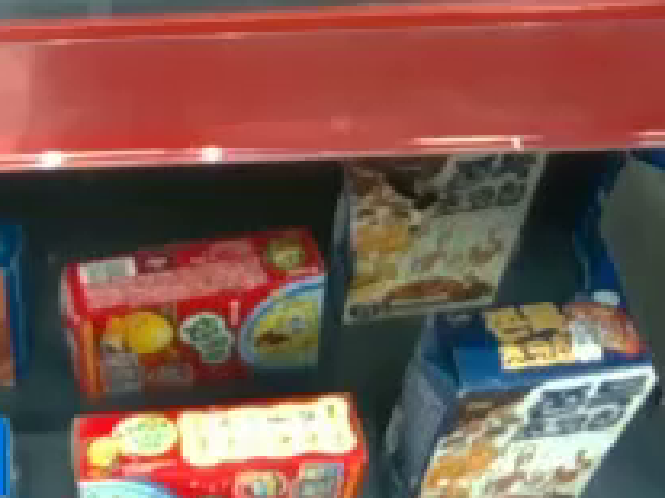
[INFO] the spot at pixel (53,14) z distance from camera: 25.6 centimeters.
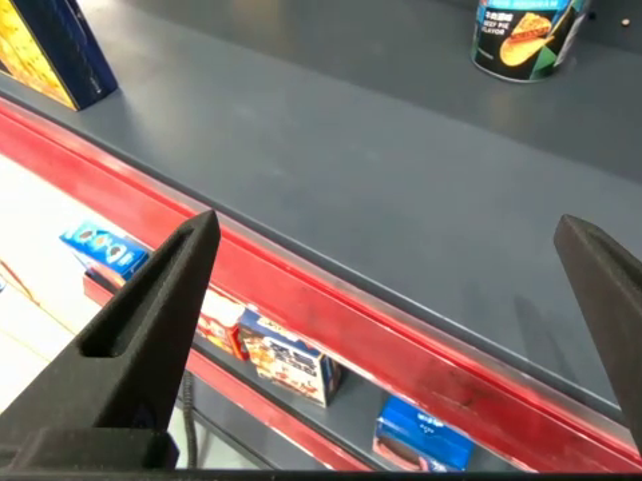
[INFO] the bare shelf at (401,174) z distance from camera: 25.6 centimeters.
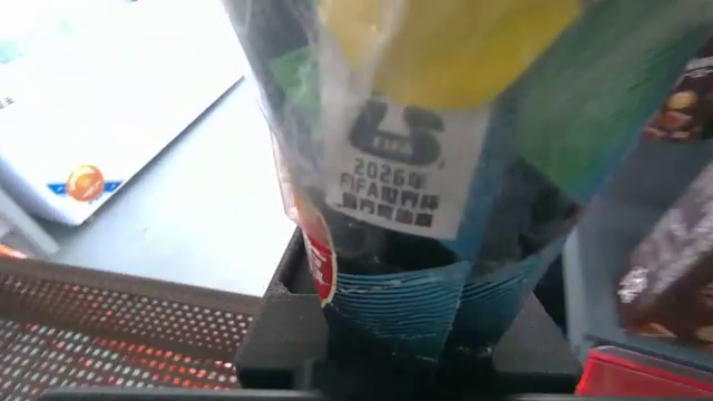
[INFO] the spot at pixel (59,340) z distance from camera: 37.5 centimeters.
